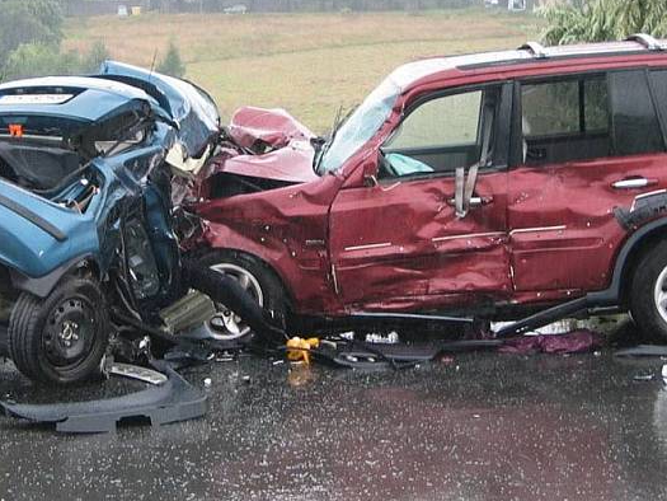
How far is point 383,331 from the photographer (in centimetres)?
944

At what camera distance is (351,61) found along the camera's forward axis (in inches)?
1539

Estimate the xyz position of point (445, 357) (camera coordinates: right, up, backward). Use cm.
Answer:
(73, -70, -909)

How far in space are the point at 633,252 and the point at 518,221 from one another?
0.79 m

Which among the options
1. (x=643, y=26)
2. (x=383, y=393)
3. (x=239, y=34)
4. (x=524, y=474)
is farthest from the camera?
(x=239, y=34)

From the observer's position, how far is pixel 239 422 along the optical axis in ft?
25.0

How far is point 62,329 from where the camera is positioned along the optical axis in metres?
8.02

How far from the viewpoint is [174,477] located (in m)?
6.65

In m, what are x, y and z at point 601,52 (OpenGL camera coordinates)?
(1.78, 1.31, -9.24)

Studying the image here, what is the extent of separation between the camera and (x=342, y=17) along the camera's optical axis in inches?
2196

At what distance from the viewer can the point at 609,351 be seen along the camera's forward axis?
920 cm

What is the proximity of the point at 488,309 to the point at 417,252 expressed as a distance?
24.0 inches

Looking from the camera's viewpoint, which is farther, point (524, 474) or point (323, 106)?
point (323, 106)

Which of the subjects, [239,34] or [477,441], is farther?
[239,34]

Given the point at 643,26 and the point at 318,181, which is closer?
the point at 318,181

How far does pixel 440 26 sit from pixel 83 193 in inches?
1639

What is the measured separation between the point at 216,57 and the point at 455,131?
3384 centimetres

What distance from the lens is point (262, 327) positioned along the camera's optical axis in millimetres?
9123

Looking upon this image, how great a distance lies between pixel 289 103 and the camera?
28.1m

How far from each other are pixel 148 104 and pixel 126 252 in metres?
0.96

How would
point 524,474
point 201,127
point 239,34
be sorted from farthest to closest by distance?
point 239,34 > point 201,127 > point 524,474

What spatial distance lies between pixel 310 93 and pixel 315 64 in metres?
10.0

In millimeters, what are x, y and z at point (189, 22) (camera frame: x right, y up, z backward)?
(-5554, 8829, -53201)
